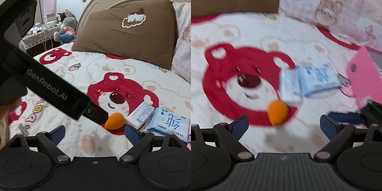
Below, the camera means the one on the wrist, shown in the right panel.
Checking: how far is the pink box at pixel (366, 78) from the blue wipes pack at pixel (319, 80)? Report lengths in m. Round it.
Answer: It comes to 0.13 m.
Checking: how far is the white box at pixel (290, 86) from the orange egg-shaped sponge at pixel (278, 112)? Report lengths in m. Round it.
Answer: It comes to 0.07 m.
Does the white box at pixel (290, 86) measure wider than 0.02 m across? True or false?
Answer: true
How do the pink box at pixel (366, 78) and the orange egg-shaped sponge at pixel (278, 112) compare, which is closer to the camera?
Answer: That would be the orange egg-shaped sponge.
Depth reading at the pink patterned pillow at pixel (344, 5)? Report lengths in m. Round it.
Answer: Around 0.41 m.
